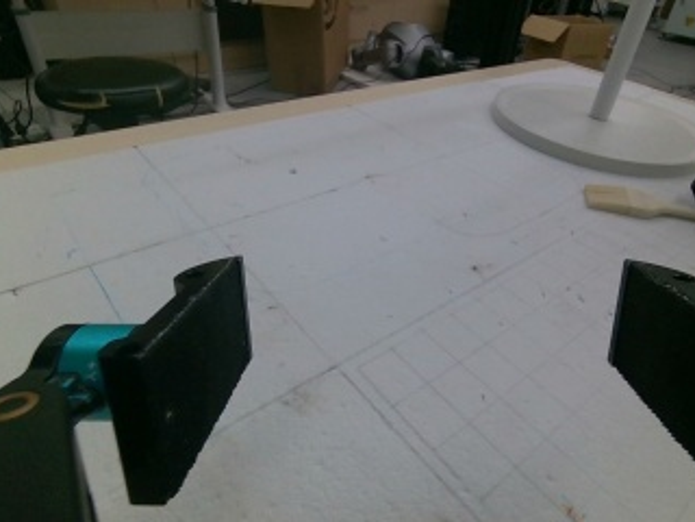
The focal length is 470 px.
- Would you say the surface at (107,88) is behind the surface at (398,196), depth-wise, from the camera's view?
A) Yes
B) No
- A)
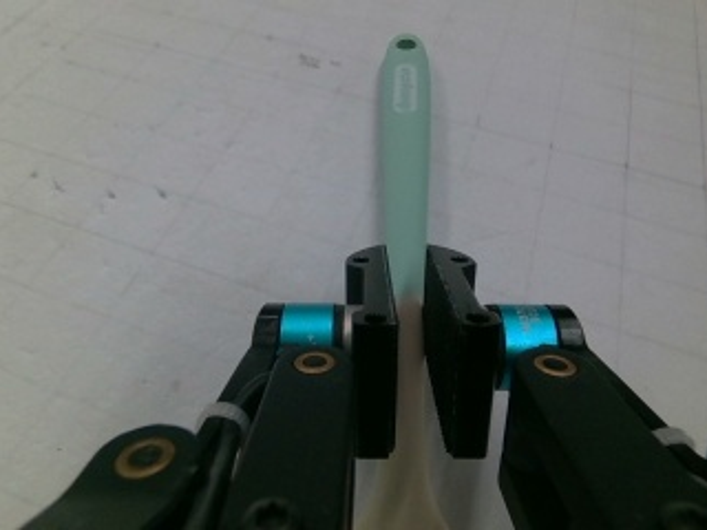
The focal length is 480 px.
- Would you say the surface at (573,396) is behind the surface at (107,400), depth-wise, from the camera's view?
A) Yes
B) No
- B)
